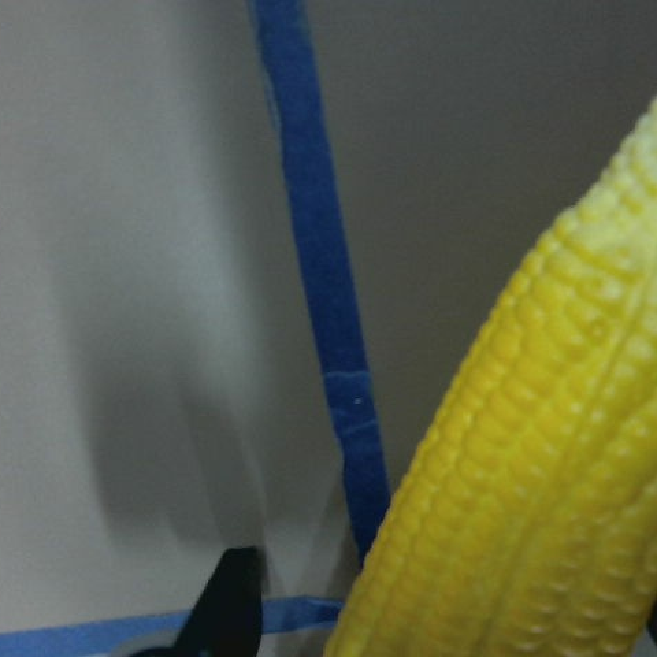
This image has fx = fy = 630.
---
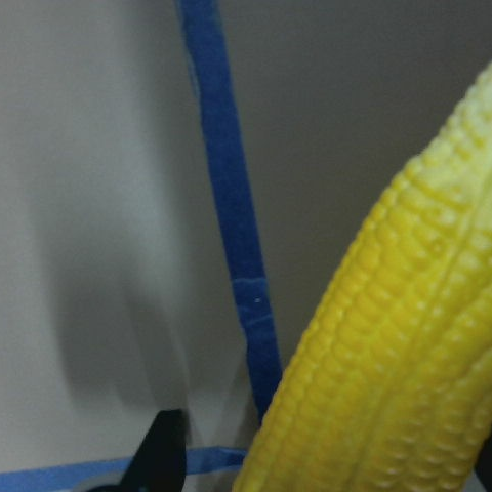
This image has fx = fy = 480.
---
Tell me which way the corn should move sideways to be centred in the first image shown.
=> Left
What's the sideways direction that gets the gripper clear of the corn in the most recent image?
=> Left
